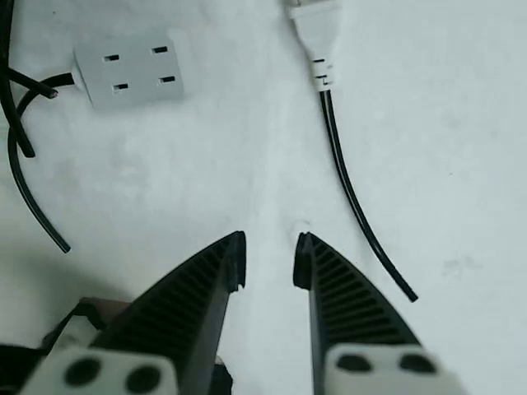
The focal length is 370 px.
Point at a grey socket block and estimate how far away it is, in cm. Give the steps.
Pixel: (132, 70)
Endpoints: (82, 79), (177, 62)
Apparent span = sqrt((177 - 82)^2 + (79 - 62)^2) = 97 px
Actual span ≈ 4.3 cm
Distance = focal length * actual span / apparent span = 370 * 4.3 / 97 = 16.4 cm
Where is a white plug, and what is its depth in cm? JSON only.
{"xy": [317, 37], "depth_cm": 16.8}
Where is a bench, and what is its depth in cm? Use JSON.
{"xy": [461, 123], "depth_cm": 18.3}
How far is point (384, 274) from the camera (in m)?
0.228
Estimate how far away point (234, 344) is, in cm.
26.2
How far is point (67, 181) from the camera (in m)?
0.209
